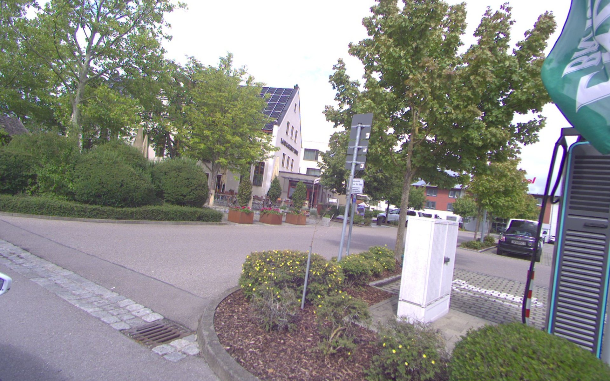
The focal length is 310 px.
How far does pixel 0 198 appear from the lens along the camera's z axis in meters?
8.31

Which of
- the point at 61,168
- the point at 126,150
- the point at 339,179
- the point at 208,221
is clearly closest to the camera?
the point at 61,168

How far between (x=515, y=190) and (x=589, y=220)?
16329mm

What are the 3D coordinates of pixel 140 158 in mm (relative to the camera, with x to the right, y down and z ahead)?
(-5613, -1321, 10617)

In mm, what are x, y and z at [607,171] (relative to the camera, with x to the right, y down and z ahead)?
(2956, -261, 3080)

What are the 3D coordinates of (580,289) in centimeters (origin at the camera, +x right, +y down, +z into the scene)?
(272, 86, 310)

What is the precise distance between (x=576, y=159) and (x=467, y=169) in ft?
15.7

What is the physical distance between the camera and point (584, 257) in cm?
310

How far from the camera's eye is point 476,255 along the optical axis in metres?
13.3

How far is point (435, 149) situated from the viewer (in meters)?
9.10

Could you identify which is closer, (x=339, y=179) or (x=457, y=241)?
(x=457, y=241)

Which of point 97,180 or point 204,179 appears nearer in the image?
point 97,180

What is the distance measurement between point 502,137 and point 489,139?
24 cm

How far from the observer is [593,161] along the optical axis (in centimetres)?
314

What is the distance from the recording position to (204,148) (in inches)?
703

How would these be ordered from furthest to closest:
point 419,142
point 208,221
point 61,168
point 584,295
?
point 208,221
point 61,168
point 419,142
point 584,295

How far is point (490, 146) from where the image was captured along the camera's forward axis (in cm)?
765

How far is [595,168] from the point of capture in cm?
310

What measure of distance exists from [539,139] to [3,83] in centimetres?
3158

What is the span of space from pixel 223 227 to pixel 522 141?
31.5ft

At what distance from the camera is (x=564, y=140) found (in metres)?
3.28

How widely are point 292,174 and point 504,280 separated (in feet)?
89.8

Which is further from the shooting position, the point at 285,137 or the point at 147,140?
the point at 285,137
